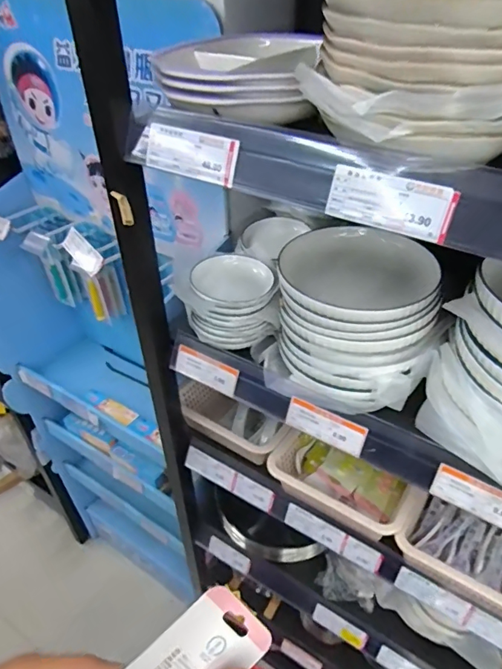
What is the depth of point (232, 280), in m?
0.585
